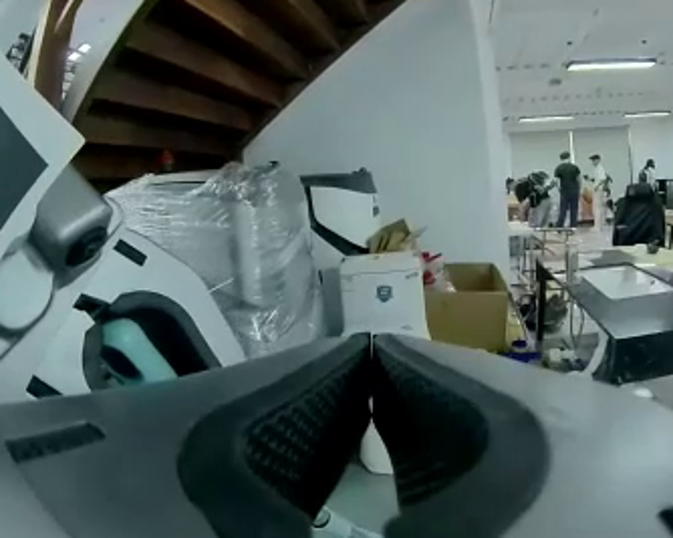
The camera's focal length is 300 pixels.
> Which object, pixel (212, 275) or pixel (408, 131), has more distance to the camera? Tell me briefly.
Pixel (408, 131), I'd say.
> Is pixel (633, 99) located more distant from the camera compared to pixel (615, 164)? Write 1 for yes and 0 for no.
0
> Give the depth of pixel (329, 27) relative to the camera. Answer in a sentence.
The depth is 1.53m.
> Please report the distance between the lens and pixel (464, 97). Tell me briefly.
About 1.66m from the camera.
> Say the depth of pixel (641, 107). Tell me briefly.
Depth: 3.38m.
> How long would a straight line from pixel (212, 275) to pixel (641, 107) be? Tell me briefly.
Approximately 6.83m.
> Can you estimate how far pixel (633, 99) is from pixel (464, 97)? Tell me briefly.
Roughly 5.01m in a straight line.
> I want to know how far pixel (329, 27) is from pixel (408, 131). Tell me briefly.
Roughly 0.87m in a straight line.
